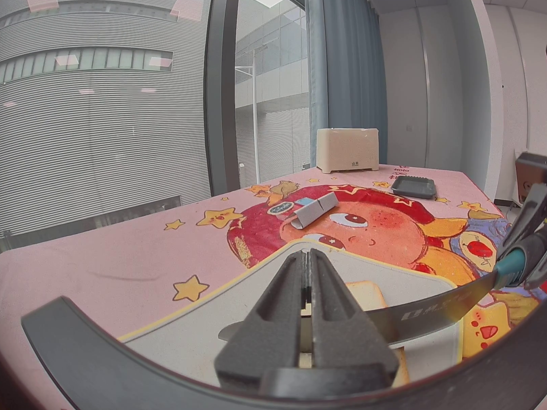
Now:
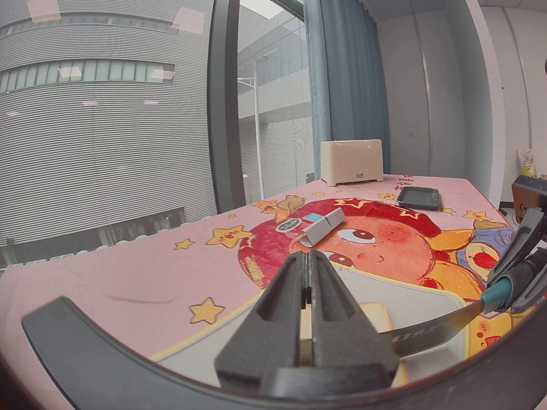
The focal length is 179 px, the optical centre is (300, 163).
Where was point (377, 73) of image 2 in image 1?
[377, 66]
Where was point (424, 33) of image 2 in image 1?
[426, 27]
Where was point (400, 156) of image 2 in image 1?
[397, 150]
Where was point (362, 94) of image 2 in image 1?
[361, 86]
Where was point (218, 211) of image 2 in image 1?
[212, 196]
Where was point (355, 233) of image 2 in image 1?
[347, 217]
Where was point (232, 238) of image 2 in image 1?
[223, 219]
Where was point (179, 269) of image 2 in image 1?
[167, 248]
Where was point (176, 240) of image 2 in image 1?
[166, 221]
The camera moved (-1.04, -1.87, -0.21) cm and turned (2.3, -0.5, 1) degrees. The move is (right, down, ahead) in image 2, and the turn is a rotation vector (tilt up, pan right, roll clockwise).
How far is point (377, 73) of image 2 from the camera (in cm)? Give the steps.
In image 1: (377, 66)
Lens distortion: too large to triangulate
Estimated depth ≈ 220.9 cm
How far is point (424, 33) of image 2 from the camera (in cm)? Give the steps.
In image 1: (426, 27)
Lens distortion: too large to triangulate
Estimated depth ≈ 202.0 cm
